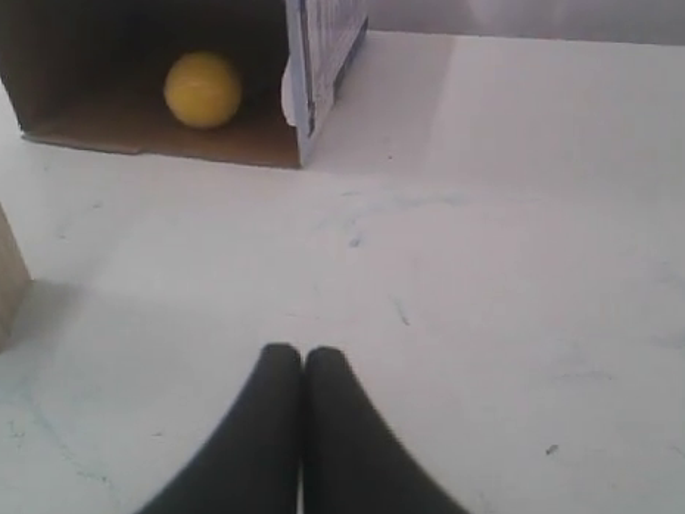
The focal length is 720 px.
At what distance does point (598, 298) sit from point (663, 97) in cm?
24.4

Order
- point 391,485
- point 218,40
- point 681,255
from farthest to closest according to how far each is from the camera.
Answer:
point 218,40 > point 681,255 > point 391,485

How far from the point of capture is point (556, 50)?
0.65m

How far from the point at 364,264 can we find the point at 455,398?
11.0 centimetres

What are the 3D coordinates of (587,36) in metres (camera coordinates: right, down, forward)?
(0.247, -0.225, 0.741)

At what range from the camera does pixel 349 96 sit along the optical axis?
0.61 meters

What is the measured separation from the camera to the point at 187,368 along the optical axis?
39.3 cm

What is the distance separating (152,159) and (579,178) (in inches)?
12.28

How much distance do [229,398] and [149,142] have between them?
264mm

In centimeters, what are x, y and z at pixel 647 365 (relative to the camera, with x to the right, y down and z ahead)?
(15.4, 5.4, 38.6)

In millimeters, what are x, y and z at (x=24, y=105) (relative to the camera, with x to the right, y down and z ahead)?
(-258, -123, 573)

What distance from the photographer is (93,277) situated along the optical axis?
1.479 ft

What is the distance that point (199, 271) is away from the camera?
451 millimetres

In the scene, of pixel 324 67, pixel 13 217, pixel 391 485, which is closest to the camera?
pixel 391 485

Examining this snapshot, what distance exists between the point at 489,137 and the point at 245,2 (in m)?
0.28

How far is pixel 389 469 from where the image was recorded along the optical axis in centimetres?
8.3

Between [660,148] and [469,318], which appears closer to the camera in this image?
[469,318]

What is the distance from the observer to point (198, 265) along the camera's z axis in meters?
0.46

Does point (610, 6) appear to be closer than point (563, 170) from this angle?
No

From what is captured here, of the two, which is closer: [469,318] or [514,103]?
[469,318]

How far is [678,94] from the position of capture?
0.59 meters

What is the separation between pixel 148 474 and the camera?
0.35 meters

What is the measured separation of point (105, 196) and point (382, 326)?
234 millimetres
